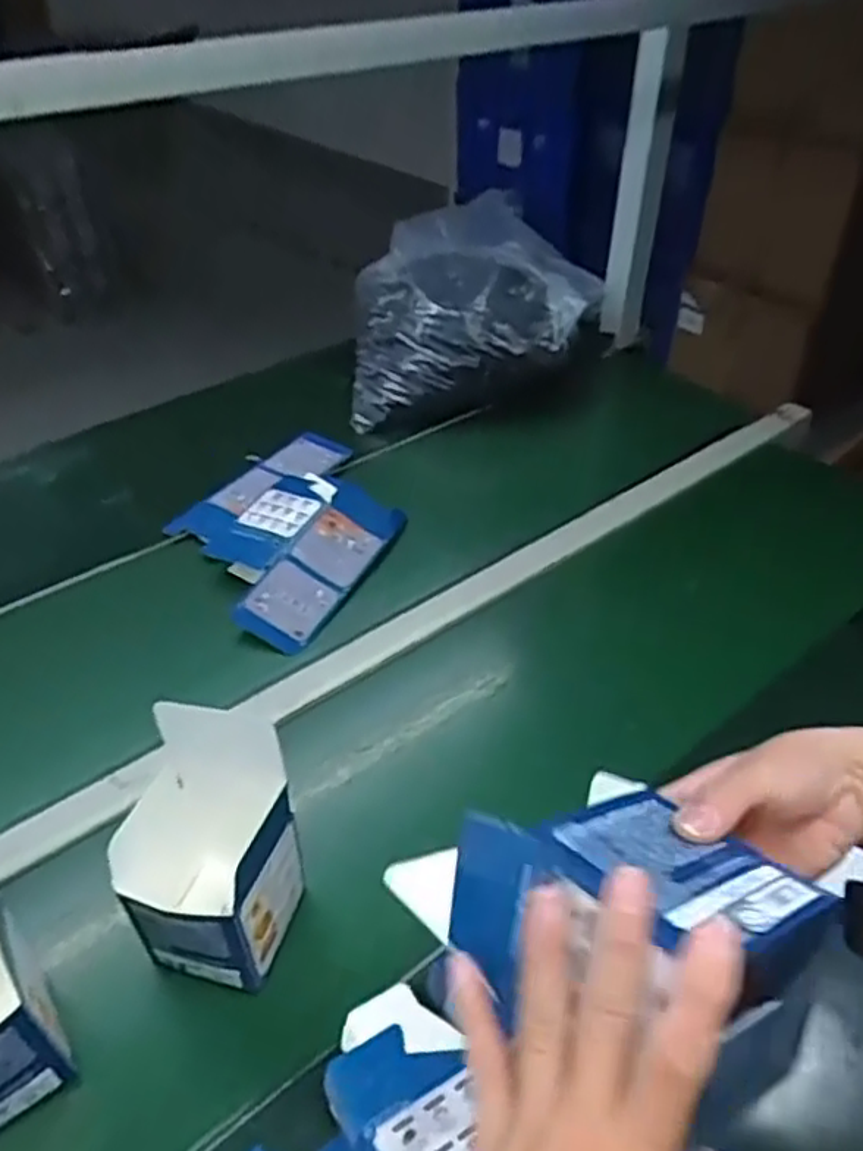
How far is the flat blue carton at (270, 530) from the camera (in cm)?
92.0
